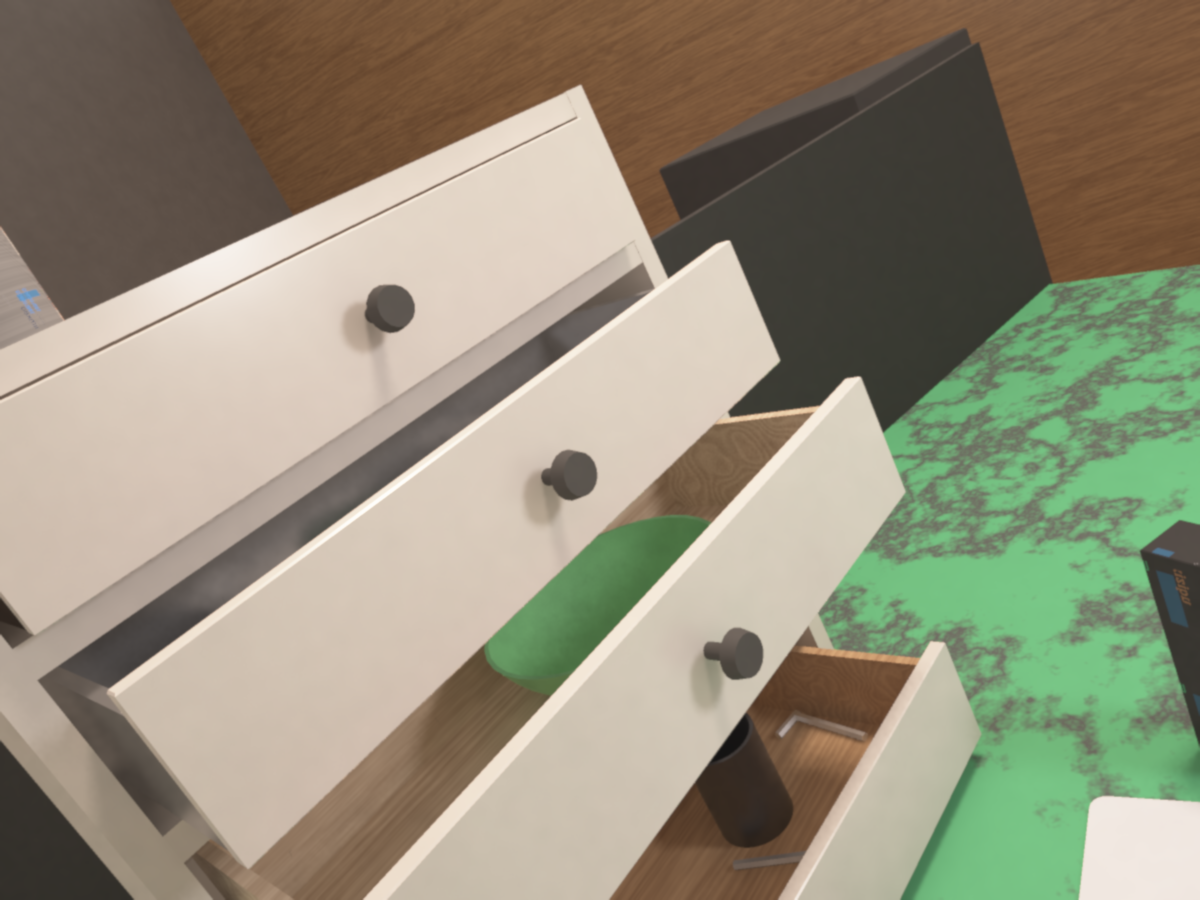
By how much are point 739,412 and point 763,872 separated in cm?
62.1

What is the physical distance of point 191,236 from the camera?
312.6 centimetres

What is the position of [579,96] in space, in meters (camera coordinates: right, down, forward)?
(-0.015, -0.261, 0.670)

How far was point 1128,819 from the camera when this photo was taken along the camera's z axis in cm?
63.4

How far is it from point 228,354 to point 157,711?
18.9 cm

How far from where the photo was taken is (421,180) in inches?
22.53

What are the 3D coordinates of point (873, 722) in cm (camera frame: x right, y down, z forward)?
(24.0, 23.9, 79.7)

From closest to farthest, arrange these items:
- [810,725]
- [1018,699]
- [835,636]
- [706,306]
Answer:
1. [706,306]
2. [1018,699]
3. [810,725]
4. [835,636]

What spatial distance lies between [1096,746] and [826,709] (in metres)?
0.218

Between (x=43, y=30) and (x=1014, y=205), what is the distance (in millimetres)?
2911

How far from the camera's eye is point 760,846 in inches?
28.91

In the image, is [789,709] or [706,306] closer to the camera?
[706,306]

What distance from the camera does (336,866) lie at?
0.558 metres

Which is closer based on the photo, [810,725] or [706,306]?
[706,306]

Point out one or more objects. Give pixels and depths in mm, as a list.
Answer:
- hex key (819, 724): 821 mm

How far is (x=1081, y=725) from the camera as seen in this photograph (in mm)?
725

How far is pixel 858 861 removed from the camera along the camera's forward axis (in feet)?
1.993

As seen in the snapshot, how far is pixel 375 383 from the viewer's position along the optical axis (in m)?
0.527
